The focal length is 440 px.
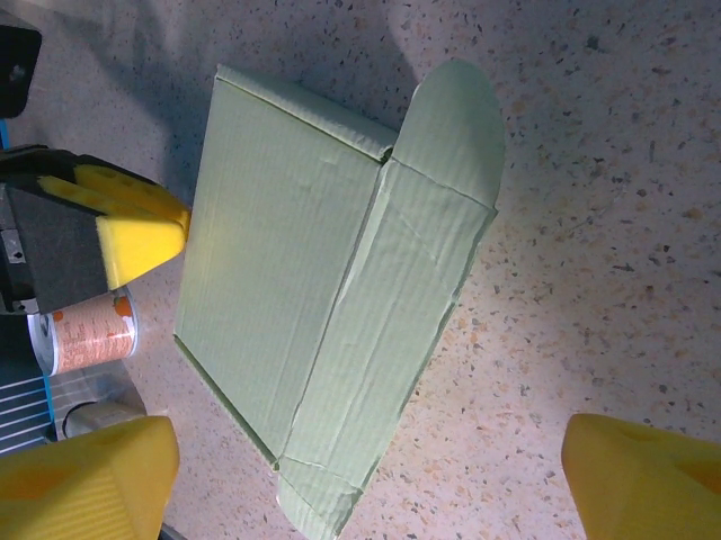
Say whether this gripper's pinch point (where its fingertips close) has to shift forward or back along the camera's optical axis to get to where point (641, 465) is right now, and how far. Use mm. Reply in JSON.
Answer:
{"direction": "back", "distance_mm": 25}

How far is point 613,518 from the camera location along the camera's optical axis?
0.249ft

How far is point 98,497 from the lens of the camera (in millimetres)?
68

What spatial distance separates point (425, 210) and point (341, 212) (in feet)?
0.11

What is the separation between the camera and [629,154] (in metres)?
0.13

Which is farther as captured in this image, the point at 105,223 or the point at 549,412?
the point at 105,223

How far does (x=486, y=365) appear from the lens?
0.553ft

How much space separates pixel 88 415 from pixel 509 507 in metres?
0.38

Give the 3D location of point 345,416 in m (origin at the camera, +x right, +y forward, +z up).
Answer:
(-0.006, 0.164, -0.053)

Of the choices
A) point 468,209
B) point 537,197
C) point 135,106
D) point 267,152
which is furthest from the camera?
point 135,106

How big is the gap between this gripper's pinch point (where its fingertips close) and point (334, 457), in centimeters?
8.7

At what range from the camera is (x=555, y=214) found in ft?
0.47

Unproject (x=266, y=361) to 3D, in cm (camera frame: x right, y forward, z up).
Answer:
(-4.1, 19.0, -3.8)

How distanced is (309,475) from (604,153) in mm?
161

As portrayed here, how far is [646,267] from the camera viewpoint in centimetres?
13.0

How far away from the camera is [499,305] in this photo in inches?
6.36

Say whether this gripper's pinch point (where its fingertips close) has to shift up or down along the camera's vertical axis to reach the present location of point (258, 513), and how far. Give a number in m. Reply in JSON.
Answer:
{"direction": "down", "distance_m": 0.124}

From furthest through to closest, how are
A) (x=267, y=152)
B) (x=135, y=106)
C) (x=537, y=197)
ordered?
(x=135, y=106), (x=267, y=152), (x=537, y=197)

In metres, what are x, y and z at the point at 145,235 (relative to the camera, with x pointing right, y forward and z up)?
(-0.098, 0.199, 0.018)

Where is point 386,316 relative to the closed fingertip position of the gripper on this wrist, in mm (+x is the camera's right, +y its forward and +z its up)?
(7, 53, 21)

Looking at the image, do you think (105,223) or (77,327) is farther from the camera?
(77,327)

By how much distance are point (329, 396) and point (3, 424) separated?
2.361 ft

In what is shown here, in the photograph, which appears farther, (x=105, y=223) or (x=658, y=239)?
(x=105, y=223)

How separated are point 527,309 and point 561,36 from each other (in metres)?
0.09

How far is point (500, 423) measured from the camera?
0.17 m

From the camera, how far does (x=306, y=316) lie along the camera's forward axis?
169 mm

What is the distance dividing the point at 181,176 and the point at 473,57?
0.22m
